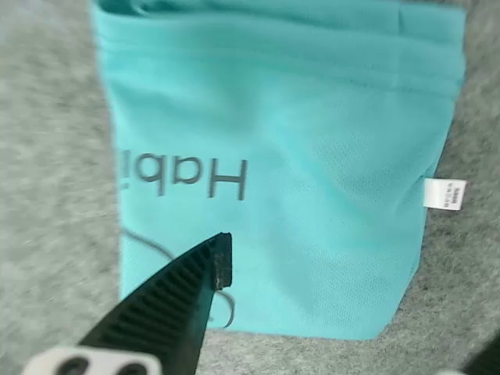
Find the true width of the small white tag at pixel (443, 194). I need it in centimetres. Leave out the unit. 1.9
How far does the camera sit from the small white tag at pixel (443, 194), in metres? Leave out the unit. 0.179
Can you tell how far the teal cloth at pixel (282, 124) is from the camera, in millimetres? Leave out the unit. 160
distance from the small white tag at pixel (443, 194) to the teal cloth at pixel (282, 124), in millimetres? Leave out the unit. 91
